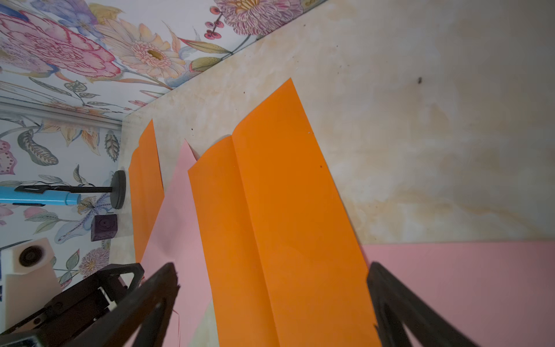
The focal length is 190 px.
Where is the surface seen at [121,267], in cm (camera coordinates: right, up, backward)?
(-20.1, -12.6, -26.1)

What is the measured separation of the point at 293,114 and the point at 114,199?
64.7 cm

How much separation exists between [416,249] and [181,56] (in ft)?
1.141

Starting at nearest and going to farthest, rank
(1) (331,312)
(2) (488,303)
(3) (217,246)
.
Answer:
1. (2) (488,303)
2. (1) (331,312)
3. (3) (217,246)

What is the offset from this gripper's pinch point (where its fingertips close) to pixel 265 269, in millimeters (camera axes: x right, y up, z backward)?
(-6, -47, -102)

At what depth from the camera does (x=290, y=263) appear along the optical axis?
0.585 ft

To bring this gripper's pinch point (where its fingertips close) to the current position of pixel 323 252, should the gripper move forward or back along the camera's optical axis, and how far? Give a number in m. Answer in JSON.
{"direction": "forward", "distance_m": 0.064}

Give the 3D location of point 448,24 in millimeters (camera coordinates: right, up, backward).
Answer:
(111, 83, -121)

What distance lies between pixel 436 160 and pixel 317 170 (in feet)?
0.260

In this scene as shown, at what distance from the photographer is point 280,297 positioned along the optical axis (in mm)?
183

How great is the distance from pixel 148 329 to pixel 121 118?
30.43 inches

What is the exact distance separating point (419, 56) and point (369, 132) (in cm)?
5.4

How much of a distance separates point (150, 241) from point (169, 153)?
17.9 centimetres

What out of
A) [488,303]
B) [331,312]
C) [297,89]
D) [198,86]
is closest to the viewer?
[488,303]

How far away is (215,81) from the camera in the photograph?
29.3 cm

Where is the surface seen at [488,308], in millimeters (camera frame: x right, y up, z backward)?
(112, -68, -100)

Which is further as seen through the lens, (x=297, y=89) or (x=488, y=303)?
(x=297, y=89)

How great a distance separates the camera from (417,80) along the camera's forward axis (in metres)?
0.129

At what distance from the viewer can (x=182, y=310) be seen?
11.75 inches

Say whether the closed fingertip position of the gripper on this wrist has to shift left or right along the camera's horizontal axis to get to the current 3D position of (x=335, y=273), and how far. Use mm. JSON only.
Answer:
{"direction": "right", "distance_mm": 50}

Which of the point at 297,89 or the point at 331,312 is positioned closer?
the point at 331,312

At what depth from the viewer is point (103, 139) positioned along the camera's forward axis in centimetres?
67.5

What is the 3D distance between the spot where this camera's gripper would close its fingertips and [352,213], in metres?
0.083

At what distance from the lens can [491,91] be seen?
0.106 m

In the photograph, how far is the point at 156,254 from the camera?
378 mm

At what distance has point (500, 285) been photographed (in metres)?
0.098

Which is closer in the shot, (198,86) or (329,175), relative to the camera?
(329,175)
